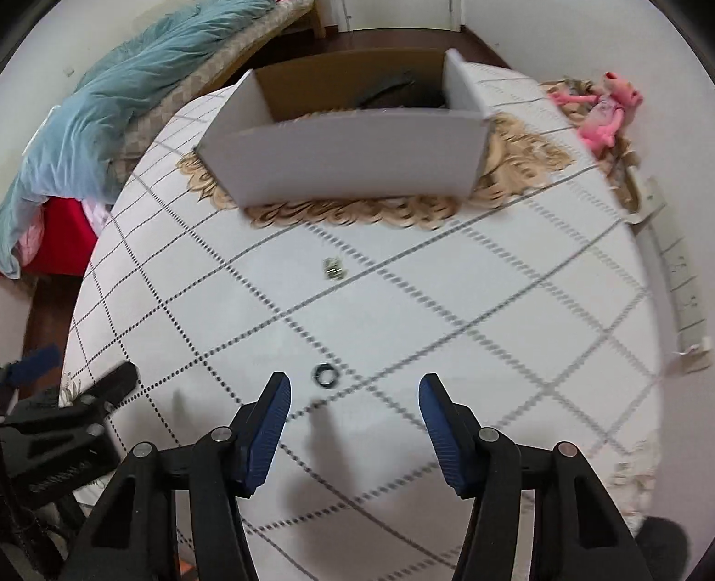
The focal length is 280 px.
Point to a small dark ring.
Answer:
(325, 375)

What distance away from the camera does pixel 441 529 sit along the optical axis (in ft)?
0.35

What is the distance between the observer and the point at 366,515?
0.378 feet

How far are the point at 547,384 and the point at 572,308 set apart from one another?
5.3cm

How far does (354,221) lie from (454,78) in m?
0.14

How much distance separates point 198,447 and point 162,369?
0.14 metres

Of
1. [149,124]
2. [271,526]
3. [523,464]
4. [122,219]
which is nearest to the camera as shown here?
[523,464]

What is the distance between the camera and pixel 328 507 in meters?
0.12

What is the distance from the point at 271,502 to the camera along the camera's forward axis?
122mm

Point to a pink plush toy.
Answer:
(602, 109)

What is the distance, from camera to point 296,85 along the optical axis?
0.21 metres

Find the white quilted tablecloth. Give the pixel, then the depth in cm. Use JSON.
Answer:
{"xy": [448, 316], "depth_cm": 15.4}

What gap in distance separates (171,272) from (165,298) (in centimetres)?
2.2

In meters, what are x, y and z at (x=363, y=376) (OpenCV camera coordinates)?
(0.003, 0.046, 0.147)

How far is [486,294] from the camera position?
6.14 inches

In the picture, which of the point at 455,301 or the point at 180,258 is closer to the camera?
the point at 455,301

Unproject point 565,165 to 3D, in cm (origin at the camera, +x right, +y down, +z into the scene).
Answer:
(19.2, -11.9, 19.1)

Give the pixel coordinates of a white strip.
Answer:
(682, 279)

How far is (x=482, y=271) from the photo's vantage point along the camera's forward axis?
0.530 feet

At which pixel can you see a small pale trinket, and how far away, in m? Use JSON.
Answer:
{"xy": [334, 269], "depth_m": 0.174}

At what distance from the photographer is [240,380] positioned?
15.3 centimetres

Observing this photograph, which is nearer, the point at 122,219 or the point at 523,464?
the point at 523,464

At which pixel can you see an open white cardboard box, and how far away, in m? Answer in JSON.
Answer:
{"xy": [351, 164], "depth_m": 0.163}
